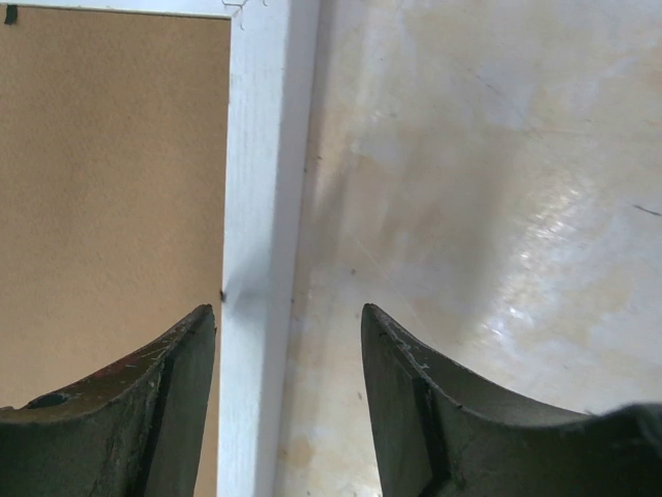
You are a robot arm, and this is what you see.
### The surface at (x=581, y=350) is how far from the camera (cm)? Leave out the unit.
15.3

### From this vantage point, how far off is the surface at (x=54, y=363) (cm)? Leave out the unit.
20.9

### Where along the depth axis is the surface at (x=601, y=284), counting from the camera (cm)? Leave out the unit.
14.4

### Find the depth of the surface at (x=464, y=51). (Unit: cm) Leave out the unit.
13.4

